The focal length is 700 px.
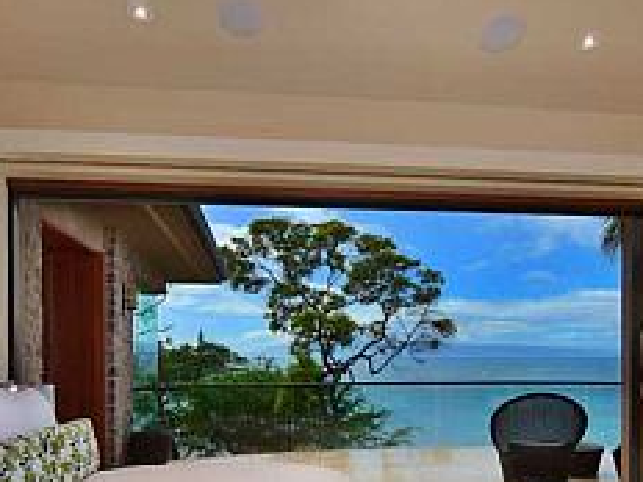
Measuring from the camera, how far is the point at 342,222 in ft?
22.1

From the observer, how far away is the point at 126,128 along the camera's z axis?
3923 millimetres

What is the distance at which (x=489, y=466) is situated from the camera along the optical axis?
597 cm

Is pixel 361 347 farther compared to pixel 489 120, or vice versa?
pixel 361 347

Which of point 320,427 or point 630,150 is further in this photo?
point 320,427

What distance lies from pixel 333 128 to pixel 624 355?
2558 millimetres

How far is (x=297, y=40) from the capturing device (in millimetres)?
3704

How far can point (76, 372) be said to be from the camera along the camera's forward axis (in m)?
5.29

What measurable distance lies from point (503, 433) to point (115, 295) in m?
3.48

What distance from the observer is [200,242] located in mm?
5694

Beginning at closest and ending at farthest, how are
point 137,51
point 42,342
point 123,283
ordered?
point 137,51 → point 42,342 → point 123,283

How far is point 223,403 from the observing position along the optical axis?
547 cm

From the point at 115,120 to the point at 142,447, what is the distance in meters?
2.58

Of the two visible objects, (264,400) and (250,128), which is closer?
(250,128)

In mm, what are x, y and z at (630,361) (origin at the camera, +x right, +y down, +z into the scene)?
(2124, 844, 4659)

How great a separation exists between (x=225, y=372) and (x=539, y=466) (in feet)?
8.75

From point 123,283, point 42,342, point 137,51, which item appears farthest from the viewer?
point 123,283

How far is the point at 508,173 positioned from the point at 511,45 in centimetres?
66

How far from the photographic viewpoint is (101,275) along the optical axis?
5.55 meters

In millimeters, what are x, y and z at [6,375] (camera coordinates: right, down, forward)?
(-1834, 806, 4038)

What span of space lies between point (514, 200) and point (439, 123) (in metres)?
0.70

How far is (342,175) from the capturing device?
4138 mm

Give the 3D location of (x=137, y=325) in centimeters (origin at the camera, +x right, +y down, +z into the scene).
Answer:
(-163, 79, 618)
